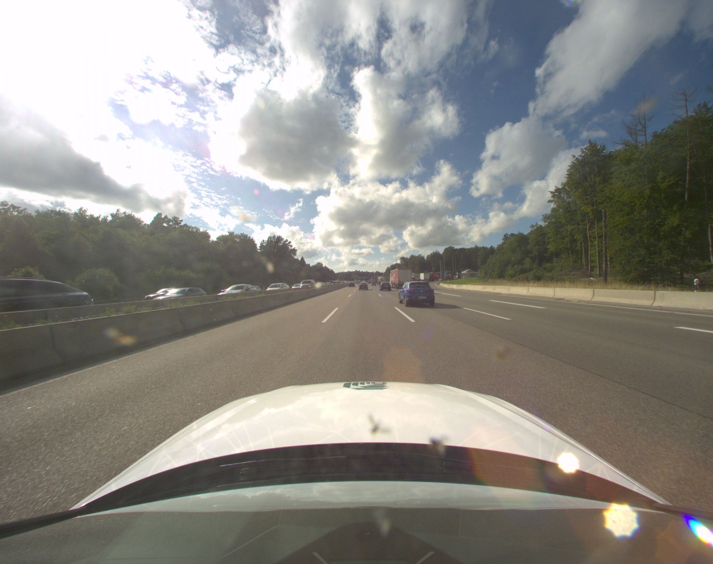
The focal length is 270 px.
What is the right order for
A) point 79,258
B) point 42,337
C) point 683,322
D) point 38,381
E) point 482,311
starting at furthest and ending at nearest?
1. point 79,258
2. point 482,311
3. point 683,322
4. point 42,337
5. point 38,381

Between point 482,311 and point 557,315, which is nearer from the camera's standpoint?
point 557,315

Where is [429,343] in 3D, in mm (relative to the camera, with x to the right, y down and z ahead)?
(1656, 1526, 6527)

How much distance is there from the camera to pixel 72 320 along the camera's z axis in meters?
6.23

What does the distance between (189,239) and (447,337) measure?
79.4 metres

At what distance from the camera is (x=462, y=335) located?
7.45 metres

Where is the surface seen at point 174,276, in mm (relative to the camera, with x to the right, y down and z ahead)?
(-34758, -660, 49536)

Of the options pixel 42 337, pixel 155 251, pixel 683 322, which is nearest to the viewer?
pixel 42 337

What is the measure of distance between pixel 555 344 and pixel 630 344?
5.07ft

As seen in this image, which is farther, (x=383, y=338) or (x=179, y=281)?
(x=179, y=281)

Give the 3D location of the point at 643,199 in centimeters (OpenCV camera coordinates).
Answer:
(3821, -1076, 3617)

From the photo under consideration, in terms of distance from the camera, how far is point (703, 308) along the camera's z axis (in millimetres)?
11268

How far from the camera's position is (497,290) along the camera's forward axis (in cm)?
3023

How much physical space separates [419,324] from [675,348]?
5.93 metres

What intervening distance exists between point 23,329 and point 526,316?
14.3 m

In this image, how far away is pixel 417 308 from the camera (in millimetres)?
15206

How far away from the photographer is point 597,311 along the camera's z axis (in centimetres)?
1227

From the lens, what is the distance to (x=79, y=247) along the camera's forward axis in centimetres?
4174

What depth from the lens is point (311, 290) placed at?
31.2 metres

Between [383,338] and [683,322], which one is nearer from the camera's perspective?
[383,338]

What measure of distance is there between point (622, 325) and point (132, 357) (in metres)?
13.5

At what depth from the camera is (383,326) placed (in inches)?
359

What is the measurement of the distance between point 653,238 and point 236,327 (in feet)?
148
